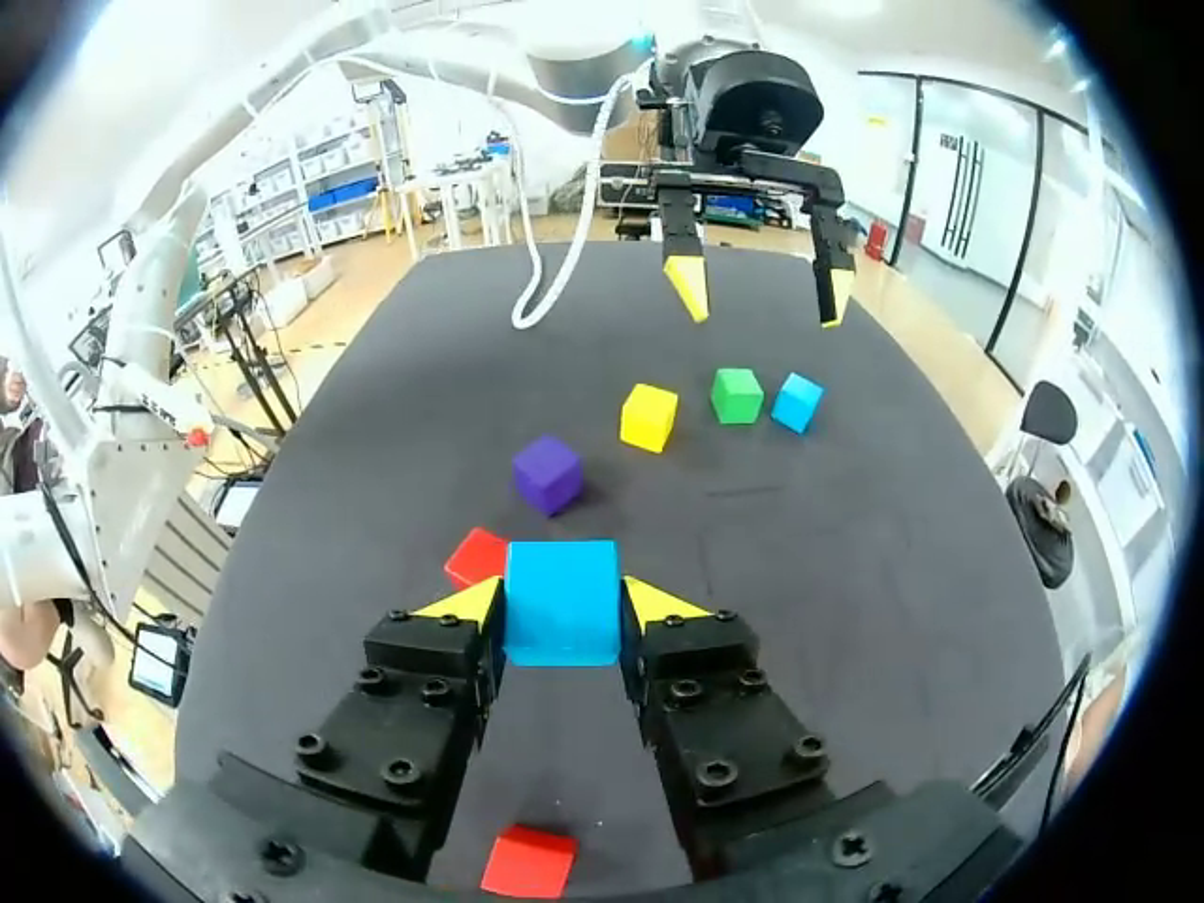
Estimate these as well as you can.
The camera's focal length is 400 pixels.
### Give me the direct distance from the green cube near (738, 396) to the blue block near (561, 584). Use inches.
roughly 9 in

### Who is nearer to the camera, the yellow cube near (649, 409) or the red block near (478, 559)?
It's the red block.

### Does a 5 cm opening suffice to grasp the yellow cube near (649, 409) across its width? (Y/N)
Y

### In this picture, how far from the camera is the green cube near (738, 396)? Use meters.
It's 0.27 m away.

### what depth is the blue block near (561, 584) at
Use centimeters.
10 cm.

